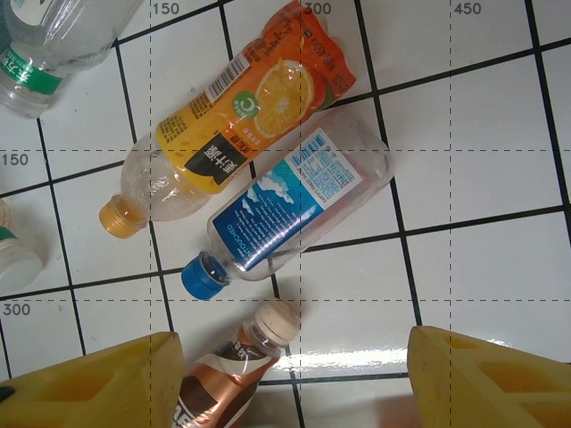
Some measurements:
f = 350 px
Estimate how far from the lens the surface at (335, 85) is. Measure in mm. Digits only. 212
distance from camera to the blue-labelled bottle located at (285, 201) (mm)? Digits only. 207
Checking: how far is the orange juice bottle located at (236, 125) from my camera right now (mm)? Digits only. 216
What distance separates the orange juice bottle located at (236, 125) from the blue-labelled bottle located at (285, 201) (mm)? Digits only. 56
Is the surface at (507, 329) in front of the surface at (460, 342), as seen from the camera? No
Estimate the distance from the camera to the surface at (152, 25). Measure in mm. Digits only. 288
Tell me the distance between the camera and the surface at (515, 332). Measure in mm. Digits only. 230
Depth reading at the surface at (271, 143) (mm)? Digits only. 234
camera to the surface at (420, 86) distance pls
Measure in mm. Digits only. 237
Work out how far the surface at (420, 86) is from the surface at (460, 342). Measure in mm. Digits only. 204
